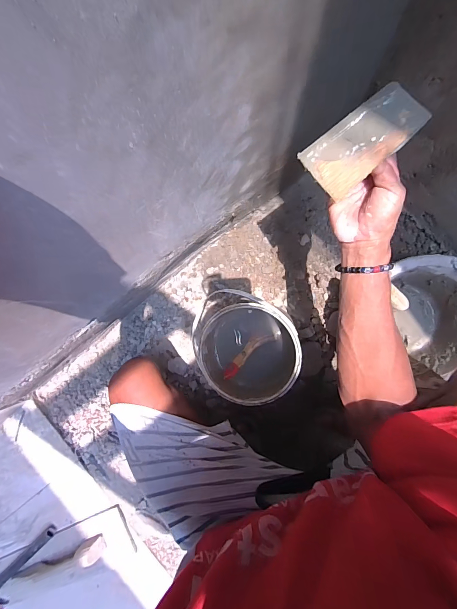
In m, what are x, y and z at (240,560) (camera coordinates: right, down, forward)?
(0.011, 0.226, 0.275)

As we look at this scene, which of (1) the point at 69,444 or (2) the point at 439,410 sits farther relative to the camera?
(1) the point at 69,444

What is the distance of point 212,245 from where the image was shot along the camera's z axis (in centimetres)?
75.5

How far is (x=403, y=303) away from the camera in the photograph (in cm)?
56.1

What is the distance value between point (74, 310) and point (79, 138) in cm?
33.9

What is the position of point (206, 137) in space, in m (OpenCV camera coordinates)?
(-0.023, -0.180, 0.336)

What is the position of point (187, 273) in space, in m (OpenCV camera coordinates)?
(-0.104, -0.079, 0.781)

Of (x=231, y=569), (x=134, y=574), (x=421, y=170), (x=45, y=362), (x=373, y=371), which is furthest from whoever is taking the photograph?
(x=134, y=574)

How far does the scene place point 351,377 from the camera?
40.4cm

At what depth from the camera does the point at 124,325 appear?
2.658 ft

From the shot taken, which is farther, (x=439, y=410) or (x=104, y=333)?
(x=104, y=333)

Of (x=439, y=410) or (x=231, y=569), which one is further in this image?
(x=439, y=410)

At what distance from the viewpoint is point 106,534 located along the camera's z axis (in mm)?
774

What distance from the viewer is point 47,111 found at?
7.49 inches

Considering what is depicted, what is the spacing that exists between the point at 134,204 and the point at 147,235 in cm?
9.5

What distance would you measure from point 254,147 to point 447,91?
25.9 cm

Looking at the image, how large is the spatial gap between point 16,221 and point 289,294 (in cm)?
57.5

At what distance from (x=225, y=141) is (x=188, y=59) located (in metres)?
0.144

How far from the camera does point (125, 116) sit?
238 mm

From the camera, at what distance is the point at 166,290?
0.784 m

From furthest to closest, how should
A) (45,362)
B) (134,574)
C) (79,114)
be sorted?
(134,574), (45,362), (79,114)

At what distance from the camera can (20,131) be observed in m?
0.191
